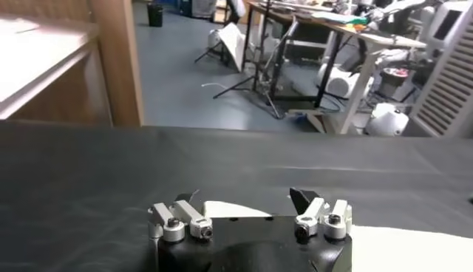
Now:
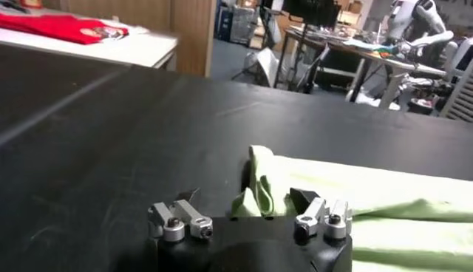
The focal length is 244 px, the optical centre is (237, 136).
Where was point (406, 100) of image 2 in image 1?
[379, 71]
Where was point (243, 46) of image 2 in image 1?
[207, 21]
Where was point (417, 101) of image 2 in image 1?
[390, 71]
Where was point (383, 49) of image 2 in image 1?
[356, 20]
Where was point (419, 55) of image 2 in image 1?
[390, 21]
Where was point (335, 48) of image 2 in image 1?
[304, 21]
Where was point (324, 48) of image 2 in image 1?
[291, 22]
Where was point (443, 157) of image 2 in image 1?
out of view
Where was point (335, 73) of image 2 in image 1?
[305, 45]
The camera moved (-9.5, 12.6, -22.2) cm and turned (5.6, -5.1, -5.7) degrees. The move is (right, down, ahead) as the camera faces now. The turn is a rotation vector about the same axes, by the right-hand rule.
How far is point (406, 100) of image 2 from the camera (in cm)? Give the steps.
Match in image 1: (379, 71)
Lens distortion: small
Corrected for the turn = (379, 71) rotated by (-5.6, 5.1, 5.7) degrees = (412, 109)
Shift in y = 109 - 100 = 9 px, too small to triangulate
Depth ≈ 292.5 cm
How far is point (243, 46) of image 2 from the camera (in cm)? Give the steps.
Match in image 1: (207, 21)
Lens distortion: small
Corrected for the turn = (207, 21) rotated by (-5.6, 5.1, 5.7) degrees = (239, 48)
Shift in x = 239 - 243 = -4 px, too small to triangulate
Depth ≈ 587.9 cm
